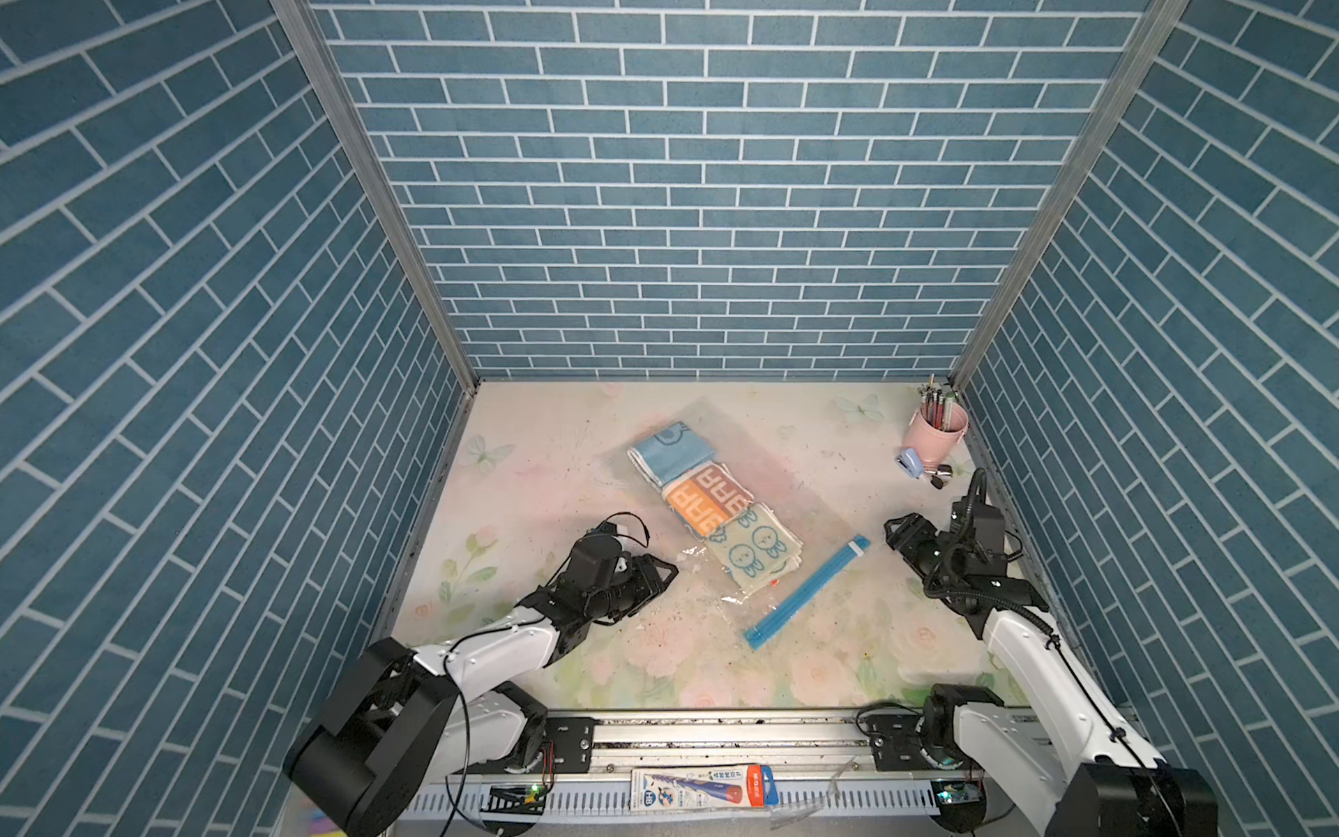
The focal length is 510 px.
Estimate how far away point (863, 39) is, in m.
0.743
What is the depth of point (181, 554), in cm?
55.9
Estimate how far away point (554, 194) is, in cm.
92.1
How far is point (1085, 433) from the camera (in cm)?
87.5
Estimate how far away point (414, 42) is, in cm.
75.0
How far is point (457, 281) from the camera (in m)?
1.056
